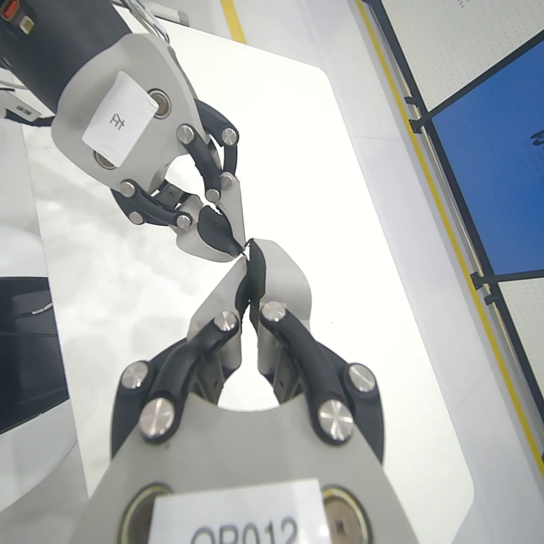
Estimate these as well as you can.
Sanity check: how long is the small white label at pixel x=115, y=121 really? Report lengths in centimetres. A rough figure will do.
roughly 4 centimetres
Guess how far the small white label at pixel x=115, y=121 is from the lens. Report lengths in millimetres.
roughly 113 millimetres
